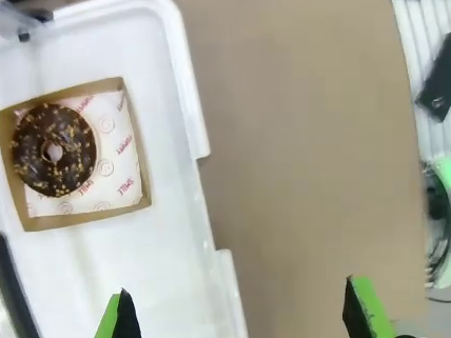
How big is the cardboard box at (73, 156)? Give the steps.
Actual span ≈ 13.4 cm
Edges: (57, 91), (89, 220)
Span in pixels = √((89 − 57)² + (220 − 91)²) = 133 px
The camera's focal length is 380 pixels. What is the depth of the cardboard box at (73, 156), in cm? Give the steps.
Distance from the camera = focal length × actual span / span in pixels = 380 × 13.4 / 133 = 38.3 cm
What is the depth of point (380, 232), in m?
0.42
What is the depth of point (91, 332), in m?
0.41
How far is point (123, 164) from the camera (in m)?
0.39
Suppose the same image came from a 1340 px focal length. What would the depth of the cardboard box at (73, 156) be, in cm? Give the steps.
Distance from the camera = focal length × actual span / span in pixels = 1340 × 13.4 / 133 = 135.0 cm
